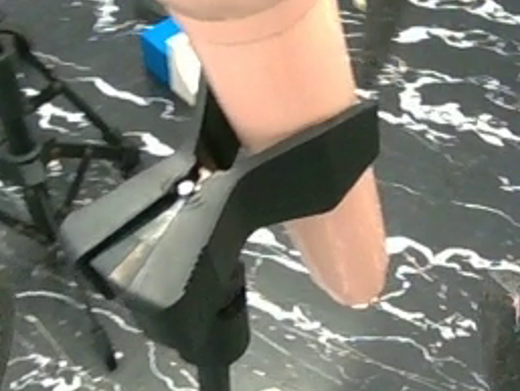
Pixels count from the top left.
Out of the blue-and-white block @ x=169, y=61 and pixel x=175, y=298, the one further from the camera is the blue-and-white block @ x=169, y=61.
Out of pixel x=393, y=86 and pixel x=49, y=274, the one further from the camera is pixel x=393, y=86.
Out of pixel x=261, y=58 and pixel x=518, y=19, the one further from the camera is pixel x=518, y=19.
